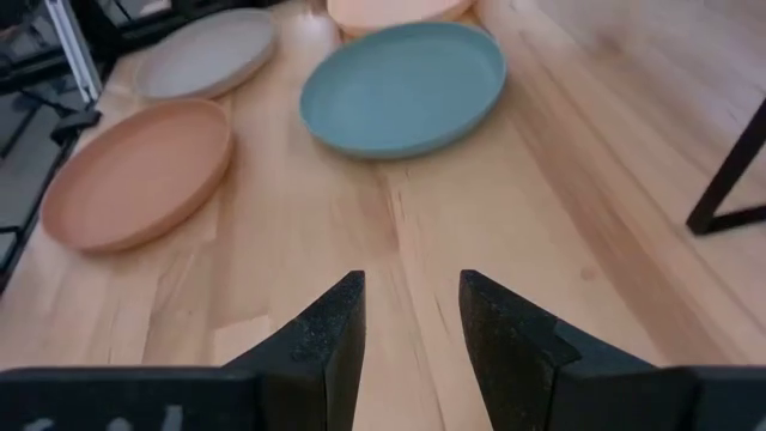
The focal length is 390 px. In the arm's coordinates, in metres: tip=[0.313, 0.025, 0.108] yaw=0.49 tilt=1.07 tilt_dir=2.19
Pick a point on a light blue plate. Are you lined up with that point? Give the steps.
Light blue plate: at (397, 95)
Spot straight below the gripper: (452, 396)
Gap right in the picture ≈ -0.020 m
Gap up in the picture ≈ 0.258 m
Picture right, in the arm's axes = (cos(yaw), sin(yaw)) = (cos(0.49), sin(0.49)) = (0.882, 0.471)
Picture up, in the arm's axes = (-sin(yaw), cos(yaw)) = (-0.471, 0.882)
Move = gap right * picture right + gap up * picture up = -0.020 * (0.882, 0.471) + 0.258 * (-0.471, 0.882) = (-0.139, 0.218) m
New position = tip + move = (0.313, 0.025) + (-0.139, 0.218) = (0.174, 0.243) m
Distance to move = sqrt((-0.139)^2 + 0.218^2) = 0.259 m
Lined up (within 0.02 m)? 0.259 >= 0.02, so no
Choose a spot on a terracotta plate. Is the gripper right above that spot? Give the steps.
Terracotta plate: at (139, 178)
Spot straight below the gripper: (452, 396)
Gap right in the picture ≈ -0.275 m
Gap up in the picture ≈ 0.208 m
Picture right, in the arm's axes = (cos(yaw), sin(yaw)) = (cos(0.49), sin(0.49)) = (0.882, 0.471)
Picture up, in the arm's axes = (-sin(yaw), cos(yaw)) = (-0.471, 0.882)
Move = gap right * picture right + gap up * picture up = -0.275 * (0.882, 0.471) + 0.208 * (-0.471, 0.882) = (-0.341, 0.054) m
New position = tip + move = (0.313, 0.025) + (-0.341, 0.054) = (-0.028, 0.079) m
Distance to move = sqrt((-0.341)^2 + 0.054^2) = 0.345 m
Lined up (within 0.02 m)? 0.345 >= 0.02, so no
